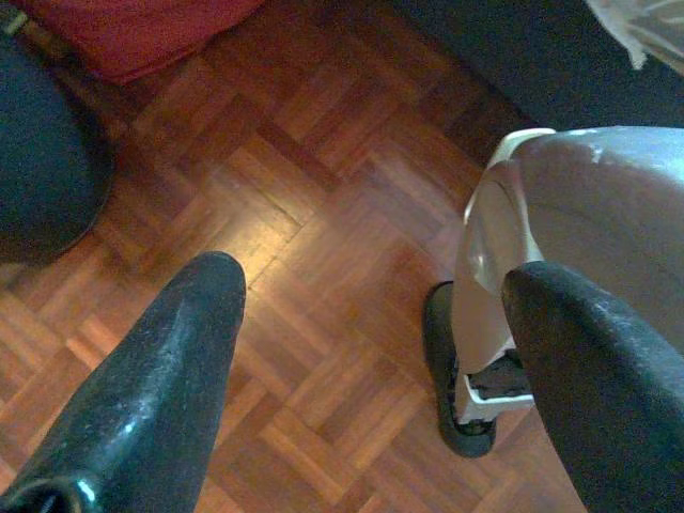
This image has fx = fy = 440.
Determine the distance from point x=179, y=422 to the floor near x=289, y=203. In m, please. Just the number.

0.505

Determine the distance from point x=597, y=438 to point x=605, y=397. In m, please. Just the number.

0.008

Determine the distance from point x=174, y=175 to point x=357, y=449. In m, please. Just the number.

0.415

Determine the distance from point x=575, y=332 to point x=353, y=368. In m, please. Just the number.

0.480

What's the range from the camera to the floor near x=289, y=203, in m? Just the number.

0.557

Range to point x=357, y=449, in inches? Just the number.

20.7

